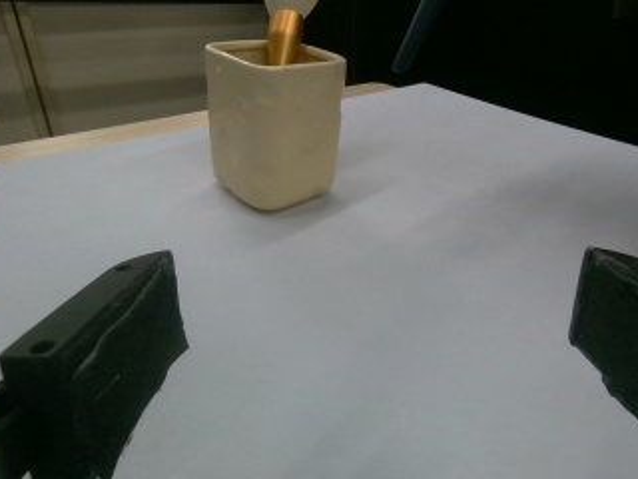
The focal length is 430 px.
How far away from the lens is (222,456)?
0.17 m

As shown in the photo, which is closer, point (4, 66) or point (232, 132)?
point (232, 132)

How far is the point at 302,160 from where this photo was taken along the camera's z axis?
1.043ft

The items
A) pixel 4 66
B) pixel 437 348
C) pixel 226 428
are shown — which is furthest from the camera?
pixel 4 66

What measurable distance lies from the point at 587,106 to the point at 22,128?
1.47 metres

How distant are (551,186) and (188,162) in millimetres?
347

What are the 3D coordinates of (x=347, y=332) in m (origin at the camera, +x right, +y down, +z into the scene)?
(0.016, 0.051, 0.236)

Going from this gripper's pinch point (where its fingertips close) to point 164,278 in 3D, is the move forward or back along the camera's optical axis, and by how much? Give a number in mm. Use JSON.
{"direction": "back", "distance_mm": 28}

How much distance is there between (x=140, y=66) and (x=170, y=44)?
0.13 m

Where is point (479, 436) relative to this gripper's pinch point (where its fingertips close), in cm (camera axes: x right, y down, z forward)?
(5.8, 8.0, 7.6)

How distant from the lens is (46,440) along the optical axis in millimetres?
60

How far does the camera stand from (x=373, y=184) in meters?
0.39

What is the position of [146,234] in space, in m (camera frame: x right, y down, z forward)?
(-0.118, -0.003, 0.299)

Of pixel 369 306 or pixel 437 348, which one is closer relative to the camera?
pixel 437 348

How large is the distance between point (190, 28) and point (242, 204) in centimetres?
140.8

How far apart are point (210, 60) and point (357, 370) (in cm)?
22.7

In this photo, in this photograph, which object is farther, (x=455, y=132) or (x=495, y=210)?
(x=455, y=132)

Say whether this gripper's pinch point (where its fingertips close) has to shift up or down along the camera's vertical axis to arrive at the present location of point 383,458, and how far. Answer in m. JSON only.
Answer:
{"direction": "down", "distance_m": 0.083}

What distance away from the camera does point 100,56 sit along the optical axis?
4.424 feet

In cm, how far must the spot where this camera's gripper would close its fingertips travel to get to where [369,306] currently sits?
14.6

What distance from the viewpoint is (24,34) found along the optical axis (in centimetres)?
119.2

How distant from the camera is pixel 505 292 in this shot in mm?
274

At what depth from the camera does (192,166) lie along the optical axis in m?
0.39

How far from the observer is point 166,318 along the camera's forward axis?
3.37 inches

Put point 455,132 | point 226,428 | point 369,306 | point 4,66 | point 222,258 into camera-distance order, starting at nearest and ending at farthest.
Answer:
point 226,428
point 369,306
point 222,258
point 455,132
point 4,66

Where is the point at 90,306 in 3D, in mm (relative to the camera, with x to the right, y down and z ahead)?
(-36, 11, 69)
